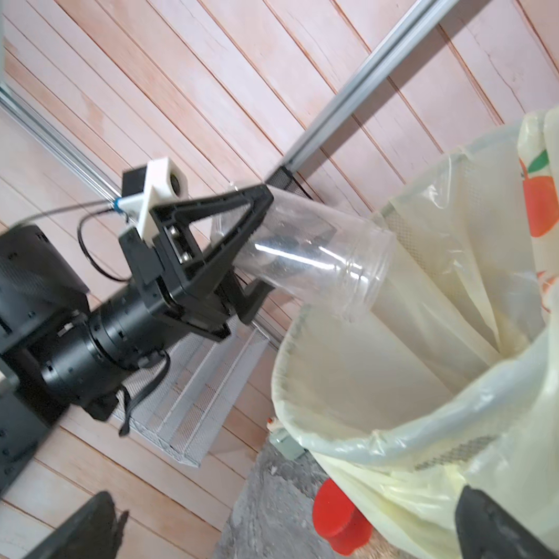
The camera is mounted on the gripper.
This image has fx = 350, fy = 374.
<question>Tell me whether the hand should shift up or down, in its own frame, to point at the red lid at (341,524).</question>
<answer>It's down in the gripper's frame.</answer>
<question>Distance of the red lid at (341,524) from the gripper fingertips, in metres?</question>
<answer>approx 0.302 metres</answer>
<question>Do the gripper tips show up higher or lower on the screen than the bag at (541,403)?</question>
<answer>In the shot, the gripper tips appear lower than the bag at (541,403).</answer>
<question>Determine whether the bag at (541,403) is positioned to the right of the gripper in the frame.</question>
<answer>yes</answer>
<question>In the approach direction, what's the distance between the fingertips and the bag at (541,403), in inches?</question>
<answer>Something like 1.3 inches.</answer>
